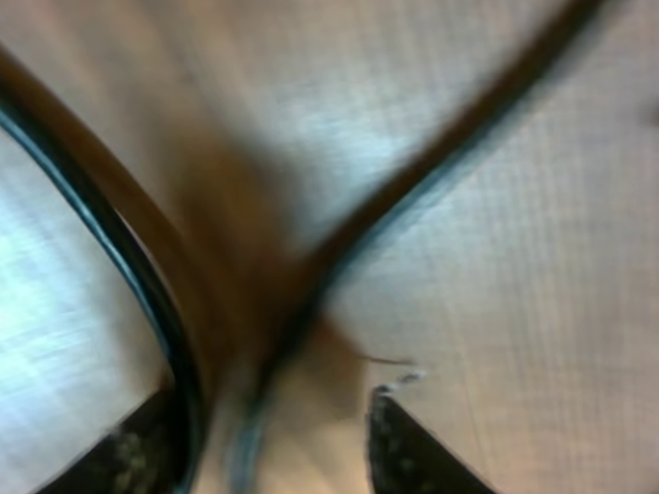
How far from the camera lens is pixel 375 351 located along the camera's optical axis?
9.9 centimetres

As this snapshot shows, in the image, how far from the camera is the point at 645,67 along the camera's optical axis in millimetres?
89

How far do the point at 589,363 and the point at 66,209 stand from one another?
0.378 ft

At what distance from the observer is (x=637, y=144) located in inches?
3.73

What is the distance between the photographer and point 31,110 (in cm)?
6.6

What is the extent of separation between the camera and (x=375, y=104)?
0.079 metres

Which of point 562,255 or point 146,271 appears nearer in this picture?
point 146,271

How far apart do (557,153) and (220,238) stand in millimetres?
63

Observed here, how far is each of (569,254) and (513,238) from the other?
0.046 ft

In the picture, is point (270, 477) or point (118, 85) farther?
point (270, 477)

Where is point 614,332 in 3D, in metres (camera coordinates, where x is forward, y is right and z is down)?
(0.113, 0.063, 0.019)

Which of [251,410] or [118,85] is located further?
[251,410]

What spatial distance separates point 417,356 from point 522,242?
3.1cm

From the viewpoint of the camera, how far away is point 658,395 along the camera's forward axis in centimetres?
12.5

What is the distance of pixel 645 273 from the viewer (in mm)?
108

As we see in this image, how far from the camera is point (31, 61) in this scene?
64 mm

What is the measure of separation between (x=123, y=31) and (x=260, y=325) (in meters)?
0.055

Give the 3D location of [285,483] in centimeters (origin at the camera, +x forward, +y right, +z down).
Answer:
(10.7, -1.0, 5.4)

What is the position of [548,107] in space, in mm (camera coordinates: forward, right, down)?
(87, 38, -25)

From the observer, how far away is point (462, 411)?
0.364 feet

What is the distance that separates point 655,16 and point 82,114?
95mm
